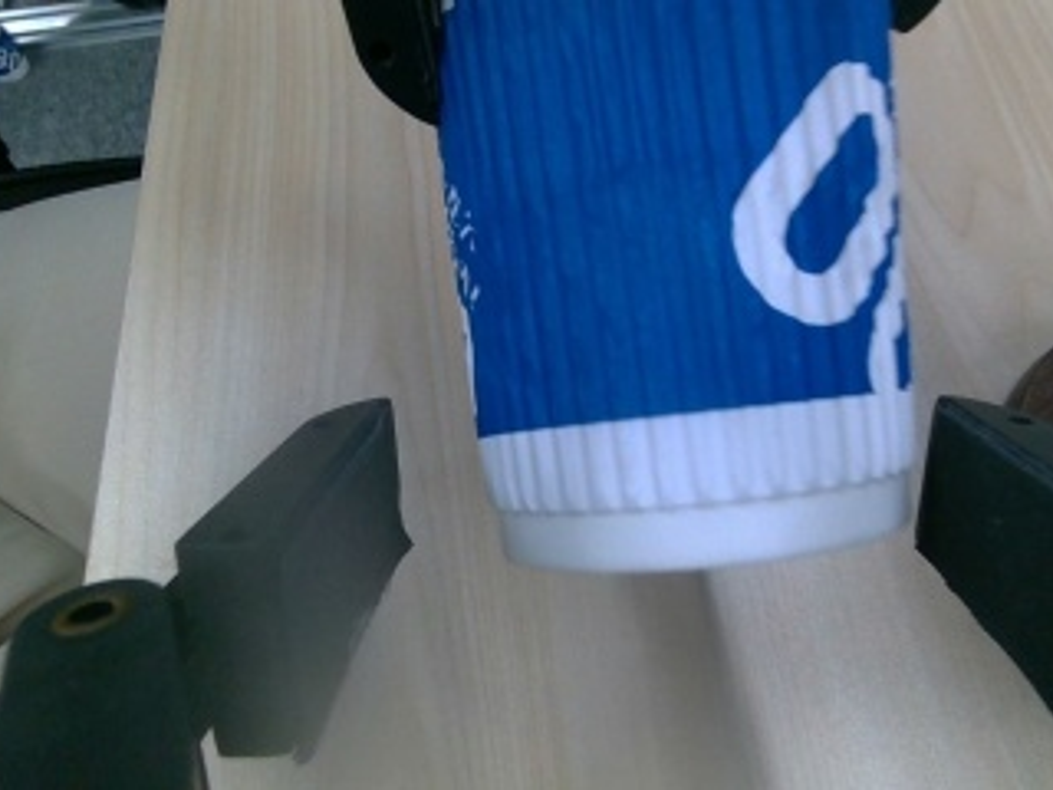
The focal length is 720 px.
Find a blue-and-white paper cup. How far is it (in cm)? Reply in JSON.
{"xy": [669, 126], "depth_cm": 6.2}
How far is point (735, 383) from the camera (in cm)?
6.2
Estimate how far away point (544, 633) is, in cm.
16.0
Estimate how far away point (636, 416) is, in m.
0.064
